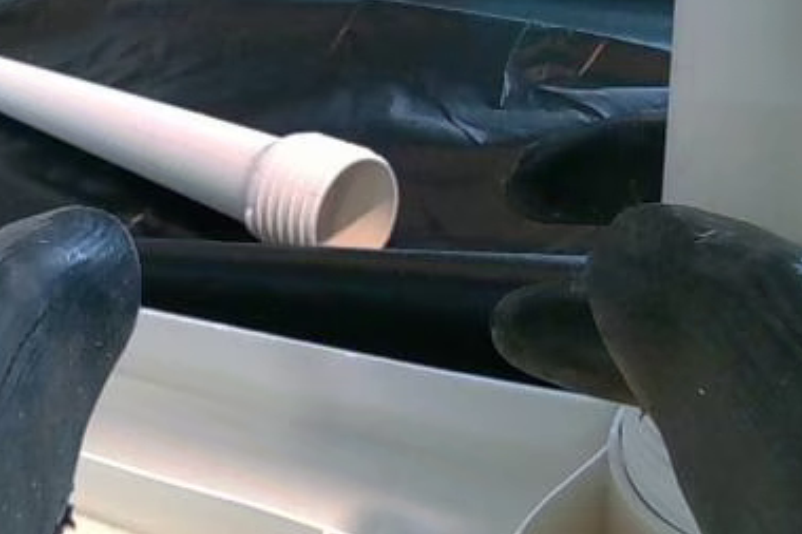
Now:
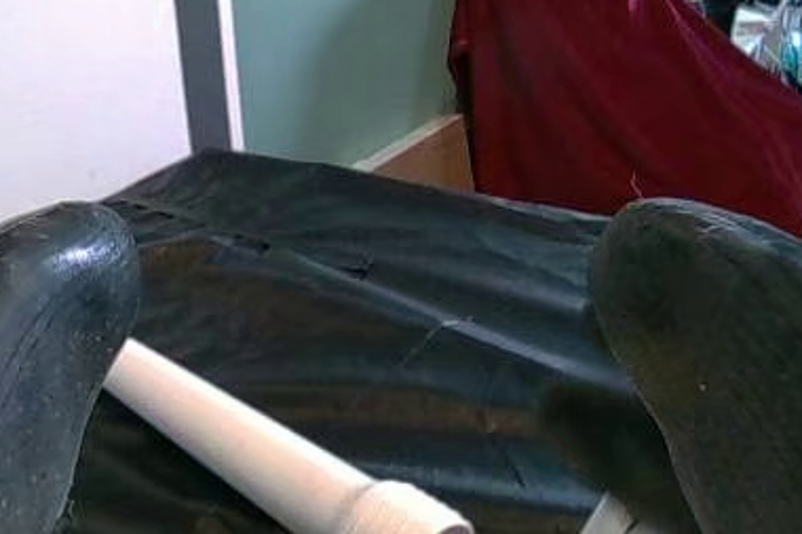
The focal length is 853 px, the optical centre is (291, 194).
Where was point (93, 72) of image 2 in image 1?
out of view
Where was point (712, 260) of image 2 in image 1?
on the gripper
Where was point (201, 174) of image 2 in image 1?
out of view
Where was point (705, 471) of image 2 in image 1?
on the gripper
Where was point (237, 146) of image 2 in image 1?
out of view
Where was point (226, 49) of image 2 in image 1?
out of view
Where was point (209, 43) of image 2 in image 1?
out of view
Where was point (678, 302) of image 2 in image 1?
on the gripper
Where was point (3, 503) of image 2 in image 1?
on the gripper
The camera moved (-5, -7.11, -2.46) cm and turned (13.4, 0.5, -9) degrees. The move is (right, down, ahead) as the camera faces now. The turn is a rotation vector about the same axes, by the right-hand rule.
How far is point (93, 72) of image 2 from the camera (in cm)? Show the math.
Same point in image 1: out of view, so can't triangulate
Depth by eye ≈ 92.1 cm
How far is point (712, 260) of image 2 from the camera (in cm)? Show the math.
Same point in image 1: it moves with the camera, so can't triangulate
Depth by eye ≈ 8.0 cm
